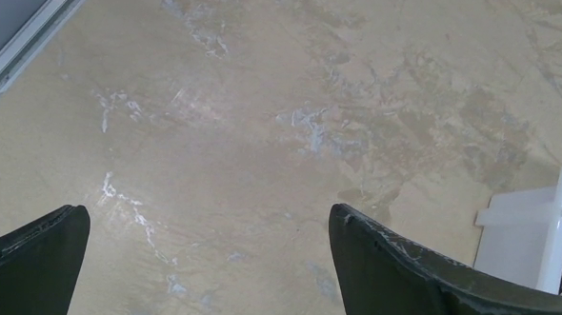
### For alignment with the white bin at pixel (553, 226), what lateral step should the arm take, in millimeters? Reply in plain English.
From here, 220 mm right.

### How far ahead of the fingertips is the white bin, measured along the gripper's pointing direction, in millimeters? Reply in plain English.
56 mm forward.

